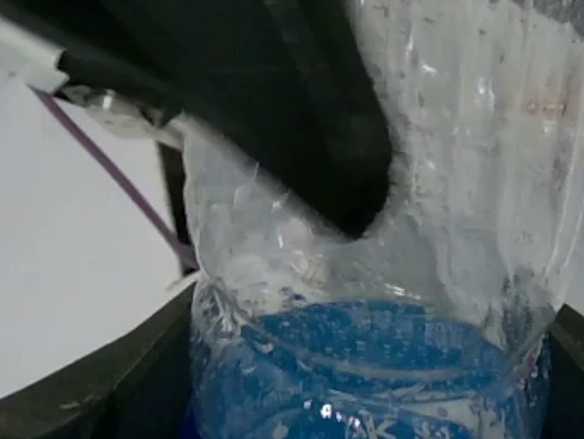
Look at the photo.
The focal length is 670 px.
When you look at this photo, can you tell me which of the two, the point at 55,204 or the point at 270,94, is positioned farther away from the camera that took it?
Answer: the point at 55,204
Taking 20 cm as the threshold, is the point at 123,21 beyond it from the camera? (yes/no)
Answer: no
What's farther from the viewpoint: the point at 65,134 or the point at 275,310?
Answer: the point at 65,134
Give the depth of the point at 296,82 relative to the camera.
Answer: 7.3 cm
